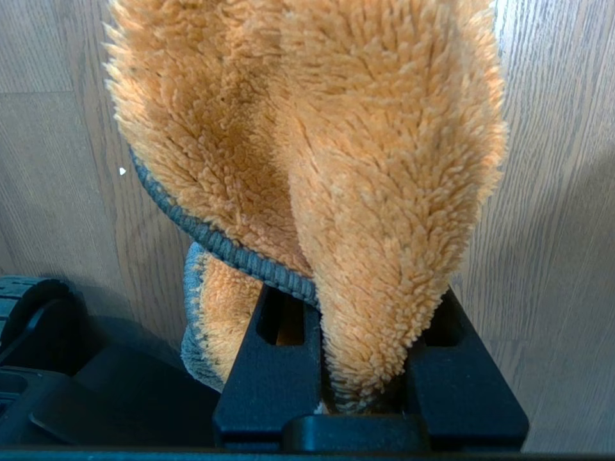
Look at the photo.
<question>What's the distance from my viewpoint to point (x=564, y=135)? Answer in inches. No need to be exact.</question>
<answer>16 inches</answer>
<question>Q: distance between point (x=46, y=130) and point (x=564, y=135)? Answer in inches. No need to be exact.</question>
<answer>20 inches</answer>
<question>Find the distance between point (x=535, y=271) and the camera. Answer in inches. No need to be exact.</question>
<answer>18 inches</answer>
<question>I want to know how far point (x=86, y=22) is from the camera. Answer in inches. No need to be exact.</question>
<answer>15 inches</answer>
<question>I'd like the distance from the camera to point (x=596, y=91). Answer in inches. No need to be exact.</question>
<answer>15 inches</answer>
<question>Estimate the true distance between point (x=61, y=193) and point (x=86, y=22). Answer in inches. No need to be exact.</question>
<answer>7 inches</answer>
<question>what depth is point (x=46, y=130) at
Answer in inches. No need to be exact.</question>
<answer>17 inches</answer>
